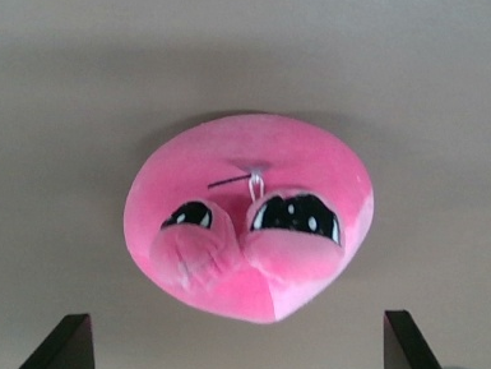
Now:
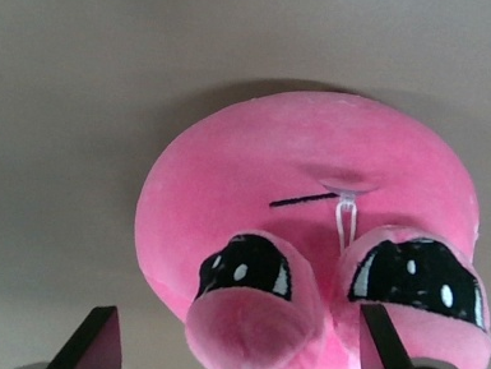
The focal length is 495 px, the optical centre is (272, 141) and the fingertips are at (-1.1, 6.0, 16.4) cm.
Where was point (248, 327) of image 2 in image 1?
[181, 243]
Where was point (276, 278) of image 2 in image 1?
[202, 218]
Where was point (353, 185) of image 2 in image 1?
[264, 169]
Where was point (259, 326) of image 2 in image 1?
[188, 242]
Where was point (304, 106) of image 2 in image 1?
[234, 124]
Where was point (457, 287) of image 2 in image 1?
[319, 218]
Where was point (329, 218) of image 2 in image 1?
[246, 190]
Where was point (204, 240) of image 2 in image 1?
[167, 217]
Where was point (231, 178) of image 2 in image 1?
[183, 173]
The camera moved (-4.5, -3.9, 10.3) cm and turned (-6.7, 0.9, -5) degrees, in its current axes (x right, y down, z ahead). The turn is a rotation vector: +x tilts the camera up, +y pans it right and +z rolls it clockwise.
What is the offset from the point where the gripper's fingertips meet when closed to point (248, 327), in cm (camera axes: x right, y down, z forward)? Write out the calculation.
Same point in image 1: (181, 243)
Lens distortion: small
Without the rotation = (181, 243) rotated by (6.7, -0.9, 5) degrees = (169, 176)
Shift in y = 176 - 327 = -151 px
Pixels from centre = 176 - 141 = 35 px
Depth = (focal length * move down - pixels from centre * move ahead) / shift = (495 * (-3.9) - 35 * 10.3) / (-151) = (-1930.5 - 360.5) / (-151) = -2291 / (-151) = 15.2 cm
Right of the camera = (x - centre x) * depth / focal length = (248 - 272) * 15.2 / 495 = -0.7 cm
Down from the camera = (y - centre y) * depth / focal length = (327 - 141) * 15.2 / 495 = 5.7 cm
From the fingertips = (right, down, depth) - fingertips = (-0.7, 5.7, 15.2) - (-1.1, 6.0, 16.4) = (0.4, -0.3, -1.2) cm
Between the fingers? yes
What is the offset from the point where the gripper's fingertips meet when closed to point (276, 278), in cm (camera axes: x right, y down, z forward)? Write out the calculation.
Same point in image 1: (202, 218)
Lens distortion: small
Without the rotation = (202, 218) rotated by (6.7, -0.9, 5) degrees = (191, 153)
Shift in y = 153 - 278 = -125 px
Pixels from centre = 153 - 141 = 12 px
Depth = (focal length * move down - pixels from centre * move ahead) / shift = (495 * (-3.9) - 12 * 10.3) / (-125) = (-1930.5 - 123.6) / (-125) = -2054.1 / (-125) = 16.4 cm
Right of the camera = (x - centre x) * depth / focal length = (276 - 272) * 16.4 / 495 = 0.1 cm
Down from the camera = (y - centre y) * depth / focal length = (278 - 141) * 16.4 / 495 = 4.5 cm
From the fingertips = (right, down, depth) - fingertips = (0.1, 4.5, 16.4) - (-1.1, 6.0, 16.4) = (1.2, -1.5, 0.0) cm
Between the fingers? maybe
